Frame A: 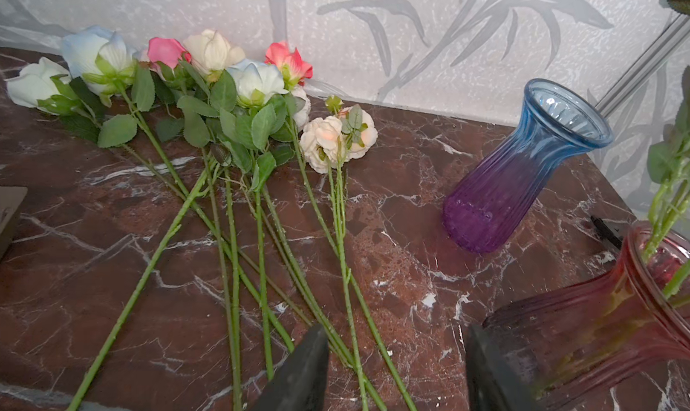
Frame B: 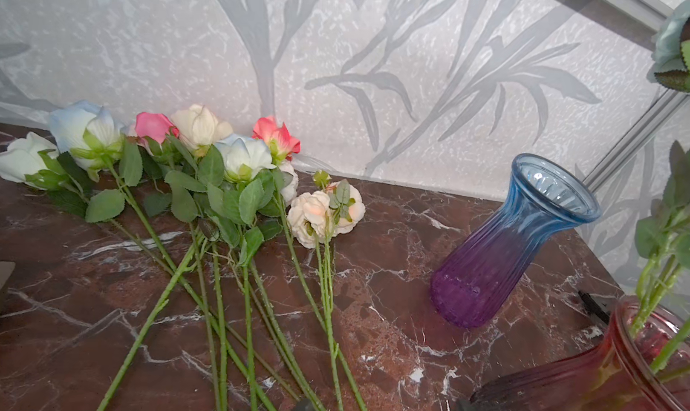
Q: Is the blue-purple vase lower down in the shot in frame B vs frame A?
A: yes
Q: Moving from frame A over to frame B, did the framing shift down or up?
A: up
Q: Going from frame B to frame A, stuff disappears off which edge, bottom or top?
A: top
